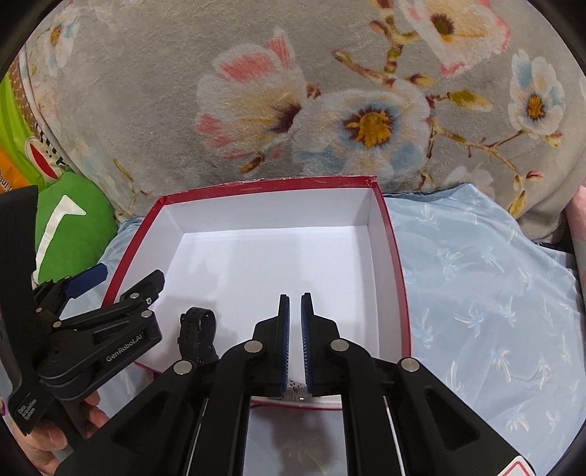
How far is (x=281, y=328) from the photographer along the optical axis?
91mm

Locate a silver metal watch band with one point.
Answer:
(294, 386)

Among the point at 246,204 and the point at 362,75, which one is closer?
the point at 362,75

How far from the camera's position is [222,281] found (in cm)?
30.6

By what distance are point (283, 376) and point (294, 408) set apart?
0.175m

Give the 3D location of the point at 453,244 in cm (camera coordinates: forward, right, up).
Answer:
(28.3, 24.1, 0.3)

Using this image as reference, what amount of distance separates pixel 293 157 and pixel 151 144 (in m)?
0.259

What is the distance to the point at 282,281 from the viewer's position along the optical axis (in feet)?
0.960

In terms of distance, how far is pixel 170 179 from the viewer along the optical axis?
1.286 ft

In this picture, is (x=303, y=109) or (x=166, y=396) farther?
(x=303, y=109)

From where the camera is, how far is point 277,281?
0.294 m

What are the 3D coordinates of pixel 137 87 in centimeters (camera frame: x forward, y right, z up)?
(22.1, -24.5, 24.7)

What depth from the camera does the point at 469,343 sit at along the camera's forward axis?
7.98 inches

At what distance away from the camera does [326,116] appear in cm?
27.6

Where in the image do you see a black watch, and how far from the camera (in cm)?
(196, 334), 22.0 cm

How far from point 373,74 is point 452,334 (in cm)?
33.9

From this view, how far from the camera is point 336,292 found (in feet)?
0.889

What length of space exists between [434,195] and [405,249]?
0.130 m

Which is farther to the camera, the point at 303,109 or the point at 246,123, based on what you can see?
the point at 246,123
